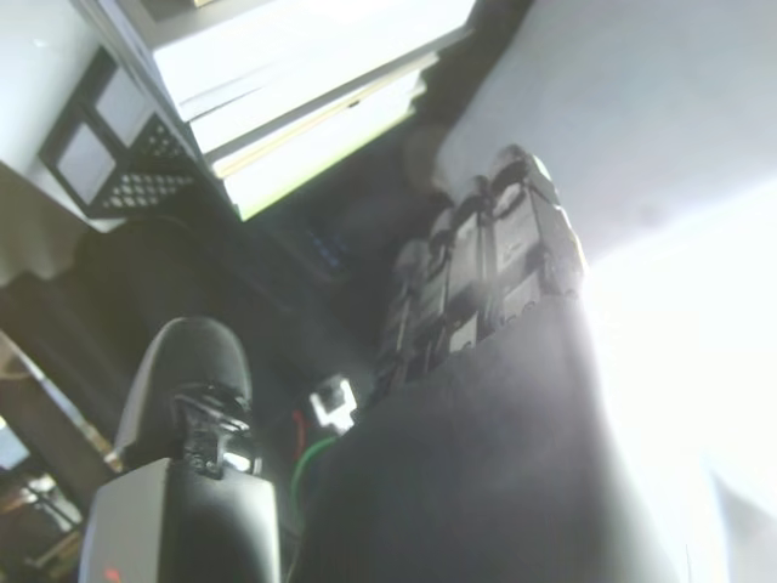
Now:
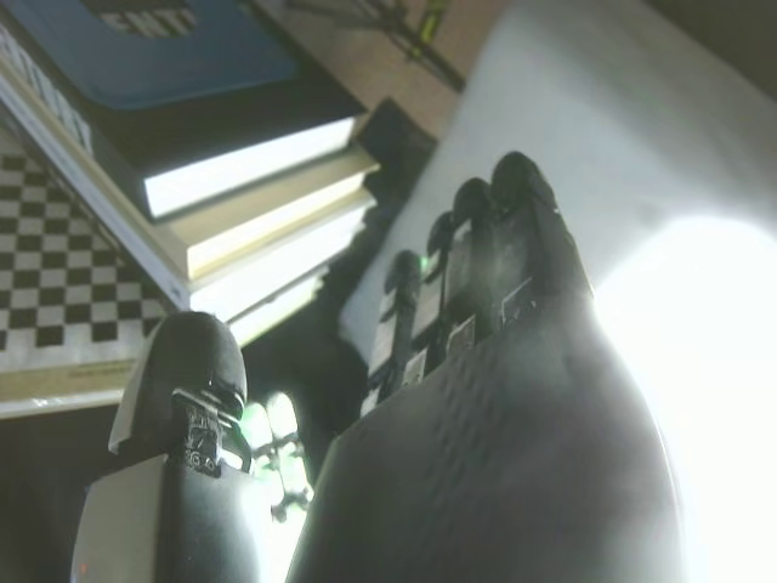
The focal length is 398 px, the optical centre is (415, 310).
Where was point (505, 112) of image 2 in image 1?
out of view
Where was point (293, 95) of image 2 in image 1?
out of view
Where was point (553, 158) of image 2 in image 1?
out of view
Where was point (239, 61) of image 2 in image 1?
out of view
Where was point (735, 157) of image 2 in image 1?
out of view
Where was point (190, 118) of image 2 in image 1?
out of view
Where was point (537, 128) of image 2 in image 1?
out of view
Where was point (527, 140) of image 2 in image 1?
out of view
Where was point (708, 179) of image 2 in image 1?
out of view
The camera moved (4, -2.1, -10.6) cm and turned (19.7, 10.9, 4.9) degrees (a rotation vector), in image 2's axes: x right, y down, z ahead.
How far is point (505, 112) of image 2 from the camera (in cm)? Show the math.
In image 1: out of view, so can't triangulate
Estimated depth ≈ 32.9 cm
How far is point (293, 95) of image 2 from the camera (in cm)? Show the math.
In image 1: out of view, so can't triangulate
Estimated depth ≈ 26.2 cm
